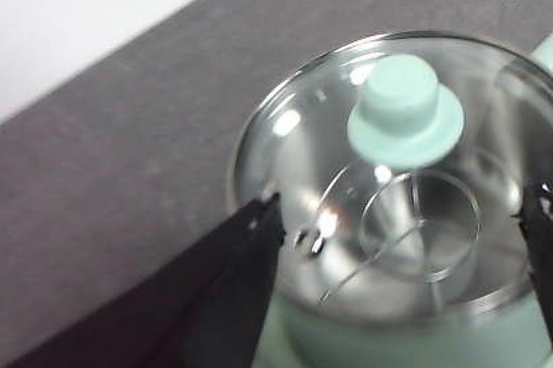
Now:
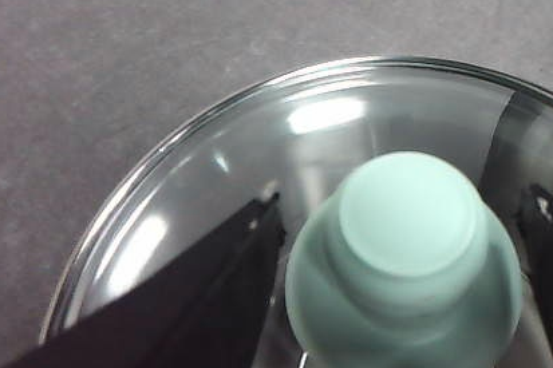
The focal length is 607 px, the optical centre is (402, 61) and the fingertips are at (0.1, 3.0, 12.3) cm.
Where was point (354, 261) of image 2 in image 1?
[373, 96]
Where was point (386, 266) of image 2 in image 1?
[387, 93]
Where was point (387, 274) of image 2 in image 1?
[388, 98]
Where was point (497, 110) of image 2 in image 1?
[470, 60]
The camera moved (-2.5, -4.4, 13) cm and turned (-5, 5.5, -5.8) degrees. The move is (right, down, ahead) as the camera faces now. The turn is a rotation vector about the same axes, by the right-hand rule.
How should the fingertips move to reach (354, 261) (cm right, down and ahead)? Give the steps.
Match in image 1: (373, 96)
Lens distortion: small
With the camera's turn undone = (373, 96) rotated by (5, -5.5, 5.8) degrees = (314, 37)
Parallax in y = 37 - 261 = -224 px
Pixels from centre = 37 - 61 = -24 px
Depth = (focal length * move down - pixels from centre * move ahead) / parallax = (607 * (-4.4) - (-24) * 13) / (-224) = (-2670.8 - (-312)) / (-224) = -2358.8 / (-224) = 10.5 cm
Right of the camera = (x - centre x) * depth / focal length = (354 - 402) * 10.5 / 607 = -0.8 cm
Down from the camera = (y - centre y) * depth / focal length = (261 - 61) * 10.5 / 607 = 3.5 cm
Offset = (right, down, depth) - fingertips = (-0.8, 3.5, 10.5) - (0.1, 3.0, 12.3) = (-0.9, 0.5, -1.8) cm
Is that point where the fingertips would close? yes
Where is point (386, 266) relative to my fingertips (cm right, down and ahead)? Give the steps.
Match in image 1: (387, 93)
Lens distortion: small
With the camera's turn undone = (387, 93) rotated by (5, -5.5, 5.8) degrees = (328, 35)
Parallax in y = 35 - 266 = -231 px
Pixels from centre = 35 - 61 = -26 px
Depth = (focal length * move down - pixels from centre * move ahead) / parallax = (607 * (-4.4) - (-26) * 13) / (-231) = (-2670.8 - (-338)) / (-231) = -2332.8 / (-231) = 10.1 cm
Right of the camera = (x - centre x) * depth / focal length = (386 - 402) * 10.1 / 607 = -0.3 cm
Down from the camera = (y - centre y) * depth / focal length = (266 - 61) * 10.1 / 607 = 3.4 cm
Offset = (right, down, depth) - fingertips = (-0.3, 3.4, 10.1) - (0.1, 3.0, 12.3) = (-0.4, 0.4, -2.2) cm
Is that point where the fingertips would close? yes
